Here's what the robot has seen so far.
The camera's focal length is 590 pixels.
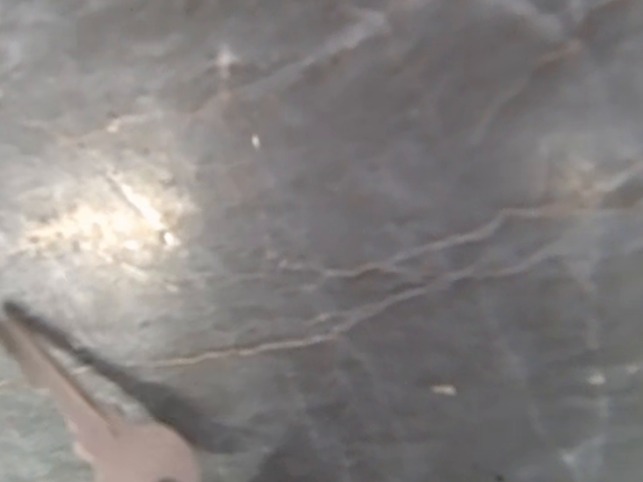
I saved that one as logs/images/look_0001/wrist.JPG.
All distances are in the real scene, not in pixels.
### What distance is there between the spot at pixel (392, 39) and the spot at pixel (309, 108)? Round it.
1 centimeter

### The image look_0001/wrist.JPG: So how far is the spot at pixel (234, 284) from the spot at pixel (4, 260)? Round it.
3 centimeters

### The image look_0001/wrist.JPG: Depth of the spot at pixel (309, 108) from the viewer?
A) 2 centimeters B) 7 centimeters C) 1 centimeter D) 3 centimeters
B

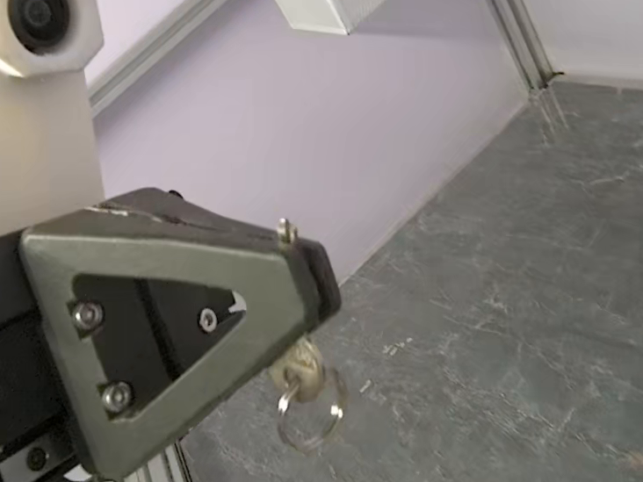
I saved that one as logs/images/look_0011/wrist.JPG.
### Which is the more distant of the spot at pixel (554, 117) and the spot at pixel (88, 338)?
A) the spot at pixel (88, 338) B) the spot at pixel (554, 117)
B

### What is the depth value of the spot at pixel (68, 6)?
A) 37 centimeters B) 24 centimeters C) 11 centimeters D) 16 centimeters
D

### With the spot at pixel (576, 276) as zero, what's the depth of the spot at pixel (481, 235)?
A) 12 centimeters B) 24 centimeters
A

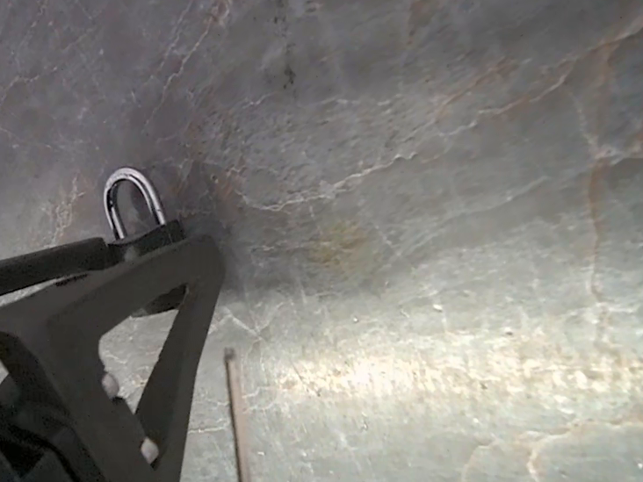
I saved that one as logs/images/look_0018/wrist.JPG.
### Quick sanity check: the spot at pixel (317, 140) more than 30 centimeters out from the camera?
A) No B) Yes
A

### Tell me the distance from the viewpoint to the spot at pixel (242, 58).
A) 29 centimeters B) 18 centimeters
B

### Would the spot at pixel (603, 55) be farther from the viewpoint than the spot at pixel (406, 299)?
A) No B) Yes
A

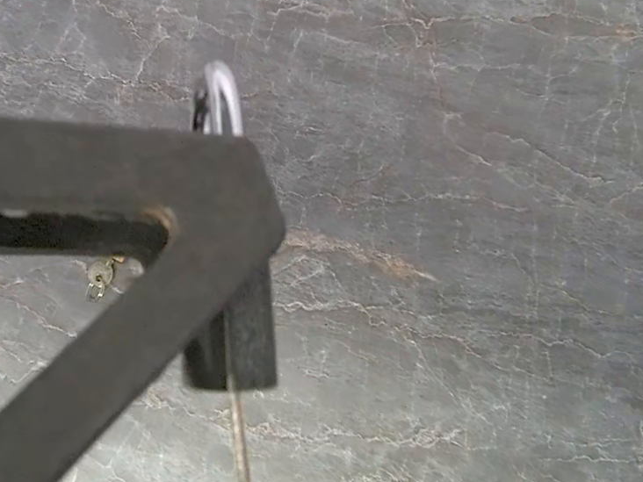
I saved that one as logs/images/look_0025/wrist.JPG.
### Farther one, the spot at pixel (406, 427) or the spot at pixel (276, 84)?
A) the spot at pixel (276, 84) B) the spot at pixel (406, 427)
A

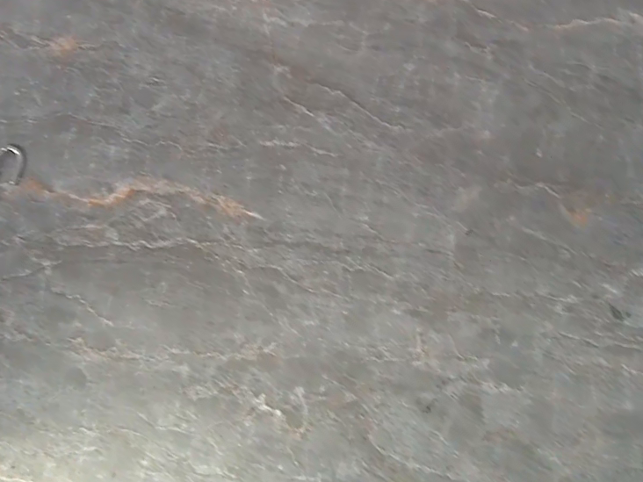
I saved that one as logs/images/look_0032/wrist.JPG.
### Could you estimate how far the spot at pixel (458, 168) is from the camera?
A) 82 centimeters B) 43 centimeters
B

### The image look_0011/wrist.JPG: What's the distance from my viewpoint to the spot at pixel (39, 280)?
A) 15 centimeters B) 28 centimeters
A

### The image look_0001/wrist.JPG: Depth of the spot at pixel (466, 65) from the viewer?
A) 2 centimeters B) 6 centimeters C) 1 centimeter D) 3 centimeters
B

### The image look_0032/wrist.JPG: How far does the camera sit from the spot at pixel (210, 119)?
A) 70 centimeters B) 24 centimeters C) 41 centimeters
C

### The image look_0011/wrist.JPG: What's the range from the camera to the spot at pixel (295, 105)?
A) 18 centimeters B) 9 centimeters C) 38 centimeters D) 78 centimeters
D

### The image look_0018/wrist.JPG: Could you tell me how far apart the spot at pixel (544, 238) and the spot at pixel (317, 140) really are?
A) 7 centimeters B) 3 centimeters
A

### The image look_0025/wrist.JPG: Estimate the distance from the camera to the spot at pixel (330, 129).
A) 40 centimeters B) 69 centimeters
A

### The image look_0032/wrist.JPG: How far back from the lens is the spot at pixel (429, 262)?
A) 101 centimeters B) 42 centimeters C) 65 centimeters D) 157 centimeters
B

